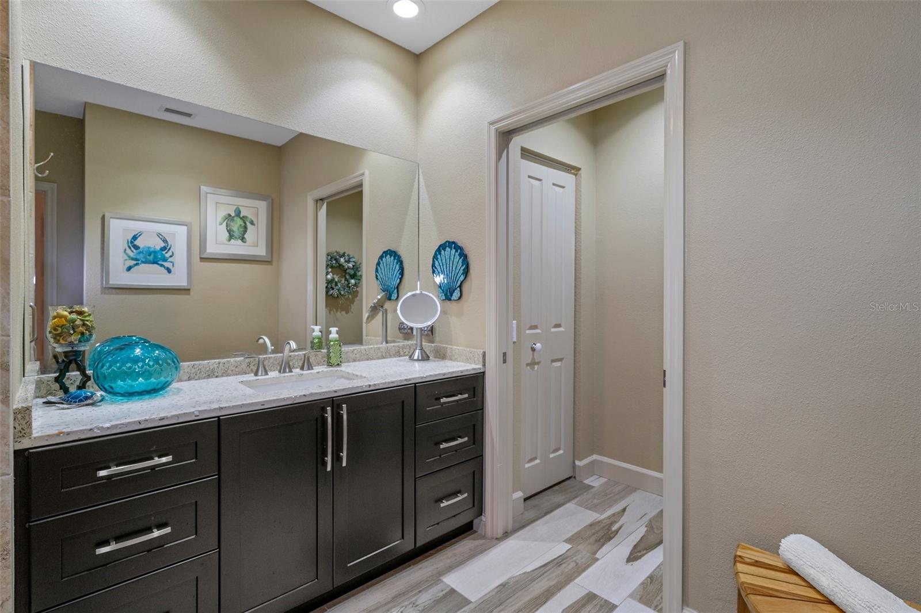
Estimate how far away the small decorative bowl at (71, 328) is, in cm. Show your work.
Edge pixels: (47, 328), (95, 328)
True span ≈ 16.4 cm
Apparent span = 95 - 47 = 48 px
Focal length ≈ 410 px
Distance = focal length × true span / apparent span = 410 × 16.4 / 48 = 140.1 cm
